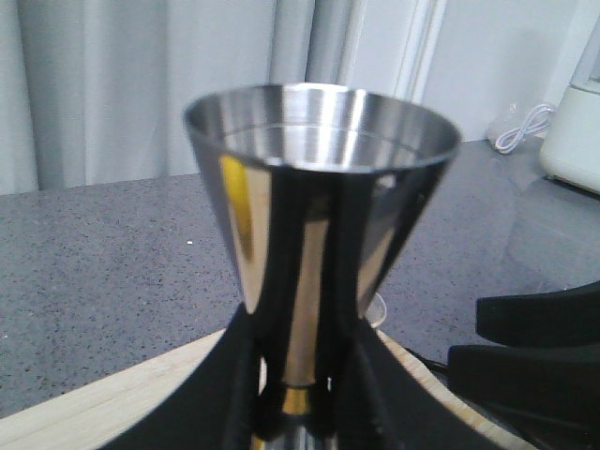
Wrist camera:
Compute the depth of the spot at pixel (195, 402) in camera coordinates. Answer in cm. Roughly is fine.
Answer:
7 cm
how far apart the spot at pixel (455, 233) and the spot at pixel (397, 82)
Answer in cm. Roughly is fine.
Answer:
33 cm
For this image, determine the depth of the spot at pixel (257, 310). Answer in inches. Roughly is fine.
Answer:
3 in
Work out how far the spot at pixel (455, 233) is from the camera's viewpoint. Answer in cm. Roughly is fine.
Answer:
57 cm
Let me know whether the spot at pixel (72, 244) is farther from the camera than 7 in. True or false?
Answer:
true
